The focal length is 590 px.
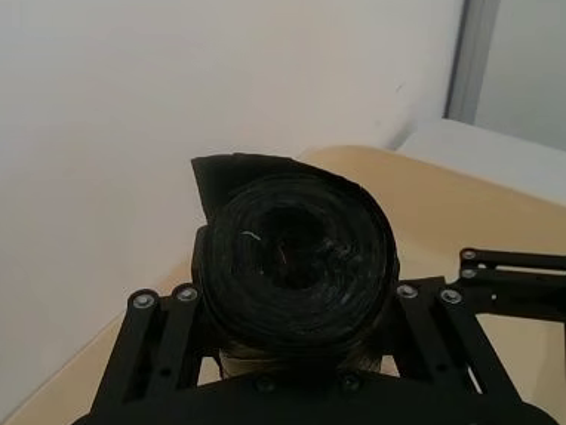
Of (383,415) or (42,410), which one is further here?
(42,410)

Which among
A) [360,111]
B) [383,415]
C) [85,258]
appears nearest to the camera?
[383,415]

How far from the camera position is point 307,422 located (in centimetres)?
12.3

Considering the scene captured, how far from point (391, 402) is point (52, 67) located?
186 millimetres

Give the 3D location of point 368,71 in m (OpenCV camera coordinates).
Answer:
(0.072, -0.120, 0.493)

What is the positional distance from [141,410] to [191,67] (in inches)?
8.41

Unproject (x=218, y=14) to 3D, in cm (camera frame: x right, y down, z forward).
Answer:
(-3.4, -10.5, 30.5)

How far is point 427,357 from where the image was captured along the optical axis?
14.4 centimetres

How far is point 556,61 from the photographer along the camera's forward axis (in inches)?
25.32

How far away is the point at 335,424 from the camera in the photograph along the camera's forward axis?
0.401 ft

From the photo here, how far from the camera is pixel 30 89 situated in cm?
22.7

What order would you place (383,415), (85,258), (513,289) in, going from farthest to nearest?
(85,258) > (513,289) > (383,415)

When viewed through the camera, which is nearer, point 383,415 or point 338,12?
point 383,415

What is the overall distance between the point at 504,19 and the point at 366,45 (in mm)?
262

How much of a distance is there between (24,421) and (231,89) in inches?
8.02

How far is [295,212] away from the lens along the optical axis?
0.147 m

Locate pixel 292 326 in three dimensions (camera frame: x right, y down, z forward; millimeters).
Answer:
(2, 26, 136)

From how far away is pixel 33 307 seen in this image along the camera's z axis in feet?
0.889

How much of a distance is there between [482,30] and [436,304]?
0.588 metres

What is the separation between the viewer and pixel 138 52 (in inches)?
10.51

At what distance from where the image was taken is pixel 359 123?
1.703 feet

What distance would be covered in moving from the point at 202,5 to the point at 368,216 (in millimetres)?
189
